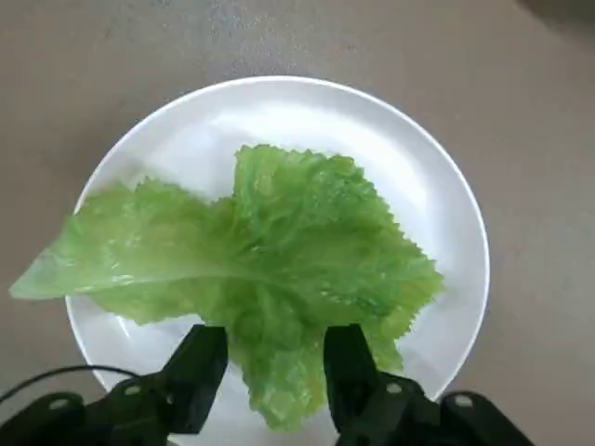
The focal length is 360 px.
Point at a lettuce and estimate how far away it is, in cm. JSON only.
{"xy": [294, 255], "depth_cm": 15.6}
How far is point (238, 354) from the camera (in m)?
0.165
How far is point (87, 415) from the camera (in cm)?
8.9
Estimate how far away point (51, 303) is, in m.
0.174
